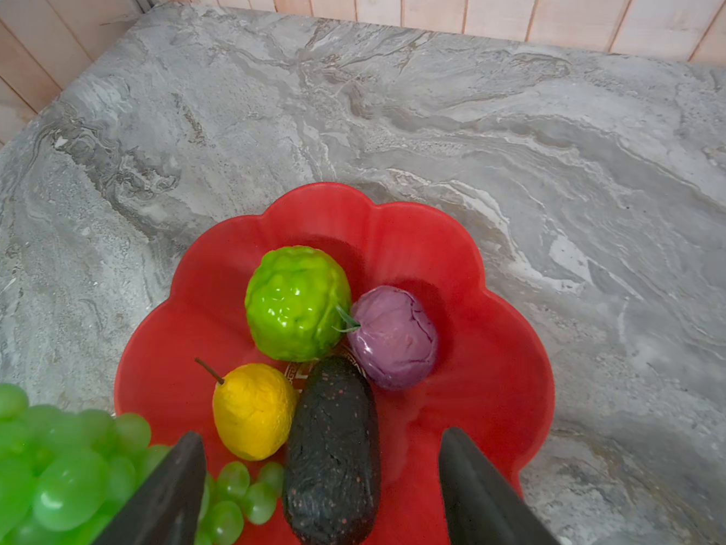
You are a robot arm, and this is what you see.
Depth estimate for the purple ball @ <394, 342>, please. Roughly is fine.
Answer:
20 cm
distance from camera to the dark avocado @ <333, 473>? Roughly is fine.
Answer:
18 cm
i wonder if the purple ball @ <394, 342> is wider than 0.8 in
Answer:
yes
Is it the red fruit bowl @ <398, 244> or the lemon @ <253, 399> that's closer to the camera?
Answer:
the lemon
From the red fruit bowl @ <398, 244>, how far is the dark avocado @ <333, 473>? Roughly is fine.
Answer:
14 cm
